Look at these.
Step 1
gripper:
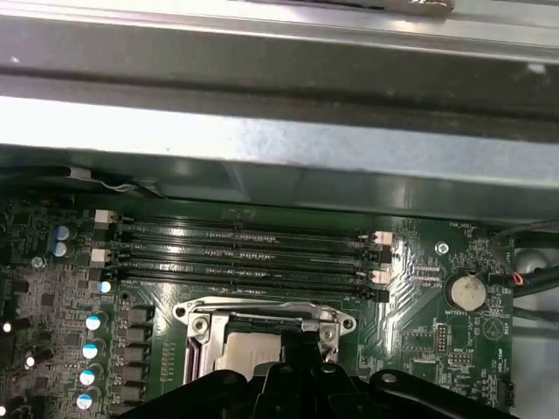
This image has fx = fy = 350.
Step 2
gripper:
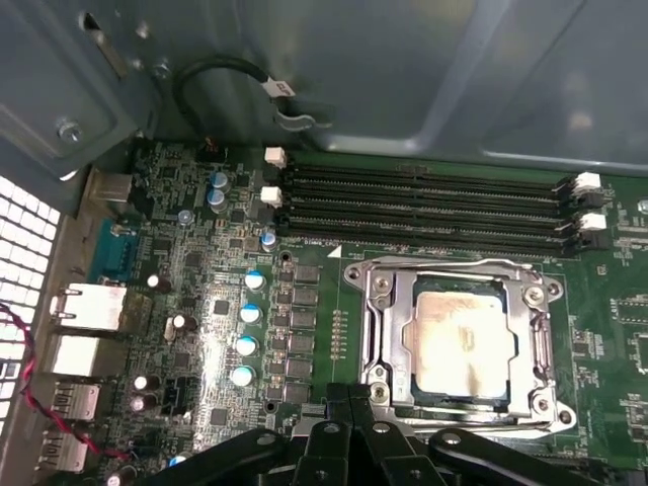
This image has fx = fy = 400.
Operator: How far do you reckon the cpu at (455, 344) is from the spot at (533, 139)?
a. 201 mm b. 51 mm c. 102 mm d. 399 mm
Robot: c.
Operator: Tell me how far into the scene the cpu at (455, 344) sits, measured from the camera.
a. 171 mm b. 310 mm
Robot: a.
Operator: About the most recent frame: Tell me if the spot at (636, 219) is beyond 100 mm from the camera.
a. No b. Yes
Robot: b.
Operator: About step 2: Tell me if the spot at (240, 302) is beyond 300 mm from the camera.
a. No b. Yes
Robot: a.
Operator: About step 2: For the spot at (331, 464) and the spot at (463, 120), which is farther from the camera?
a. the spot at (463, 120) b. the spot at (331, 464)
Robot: a.
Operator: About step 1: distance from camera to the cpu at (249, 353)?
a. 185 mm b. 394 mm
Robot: a.
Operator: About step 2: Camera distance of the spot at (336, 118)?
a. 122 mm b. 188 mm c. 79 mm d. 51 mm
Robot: b.
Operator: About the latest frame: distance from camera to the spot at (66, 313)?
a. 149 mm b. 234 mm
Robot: a.
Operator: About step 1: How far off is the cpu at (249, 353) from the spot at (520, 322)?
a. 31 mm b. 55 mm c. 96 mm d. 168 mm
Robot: d.
